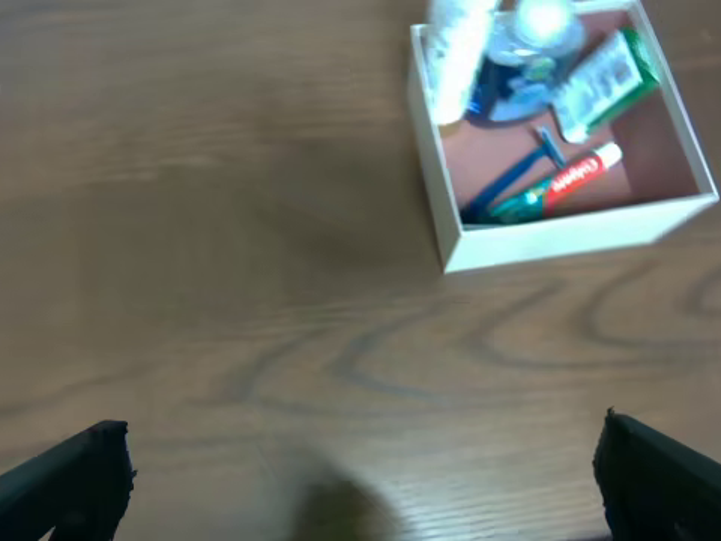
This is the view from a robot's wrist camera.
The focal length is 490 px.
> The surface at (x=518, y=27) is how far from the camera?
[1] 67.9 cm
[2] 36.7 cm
[2]
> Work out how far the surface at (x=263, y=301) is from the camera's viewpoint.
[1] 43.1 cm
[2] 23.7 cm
[1]
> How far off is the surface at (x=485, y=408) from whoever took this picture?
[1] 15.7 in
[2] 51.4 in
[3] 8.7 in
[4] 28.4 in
[1]
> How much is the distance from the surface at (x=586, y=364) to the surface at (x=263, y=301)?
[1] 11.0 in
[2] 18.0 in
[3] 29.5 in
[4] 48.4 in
[1]
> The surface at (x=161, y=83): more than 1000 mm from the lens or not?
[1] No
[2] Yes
[1]
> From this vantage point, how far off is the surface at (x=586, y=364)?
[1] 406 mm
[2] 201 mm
[1]
